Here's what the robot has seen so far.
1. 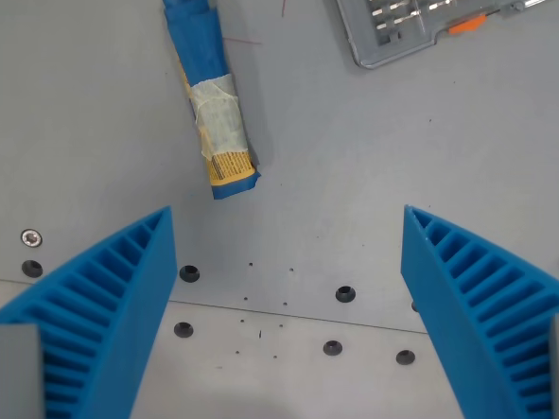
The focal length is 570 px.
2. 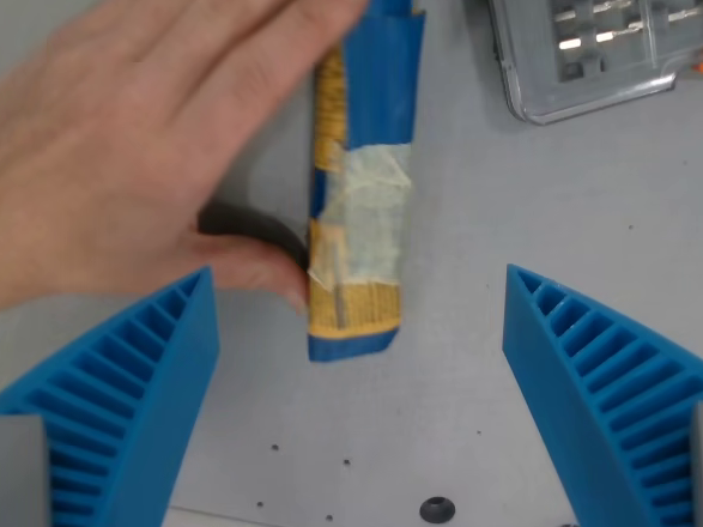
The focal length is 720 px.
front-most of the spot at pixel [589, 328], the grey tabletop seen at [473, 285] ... The spot at pixel [589, 328].
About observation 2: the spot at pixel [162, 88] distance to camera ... 0.214 meters.
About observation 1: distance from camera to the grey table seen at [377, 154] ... 0.459 meters.
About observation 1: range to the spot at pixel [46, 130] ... 0.448 meters.
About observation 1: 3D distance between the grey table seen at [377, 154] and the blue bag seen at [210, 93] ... 0.143 meters.
